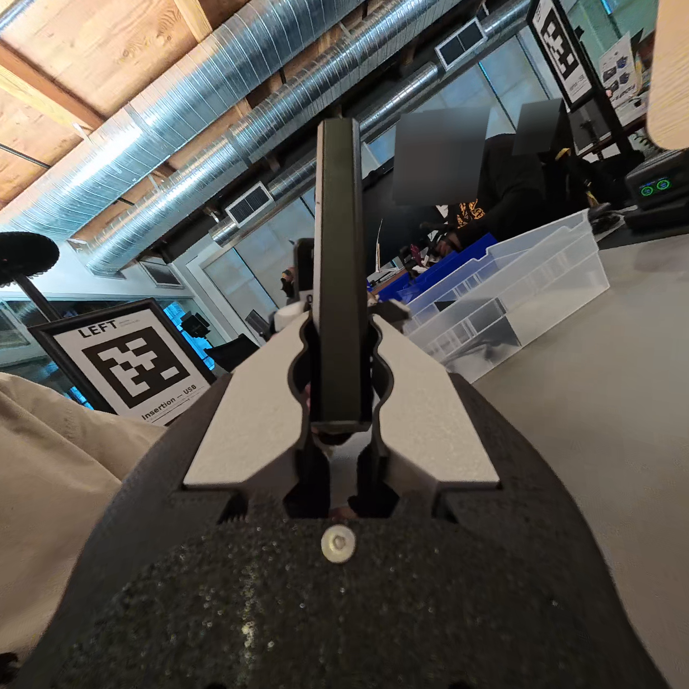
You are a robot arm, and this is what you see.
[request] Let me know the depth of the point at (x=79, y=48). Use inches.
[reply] I'd estimate 82.9 inches.
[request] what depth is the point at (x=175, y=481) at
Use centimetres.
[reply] 6.3 centimetres from the camera.
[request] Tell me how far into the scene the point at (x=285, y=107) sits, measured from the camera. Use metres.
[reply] Roughly 2.977 metres.
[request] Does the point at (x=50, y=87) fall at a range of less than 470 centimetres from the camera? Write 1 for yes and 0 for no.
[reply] 1
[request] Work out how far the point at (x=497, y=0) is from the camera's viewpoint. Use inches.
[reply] The depth is 151.6 inches.
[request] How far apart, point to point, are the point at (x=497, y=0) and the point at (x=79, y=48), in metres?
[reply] Best guess: 4.966 metres.
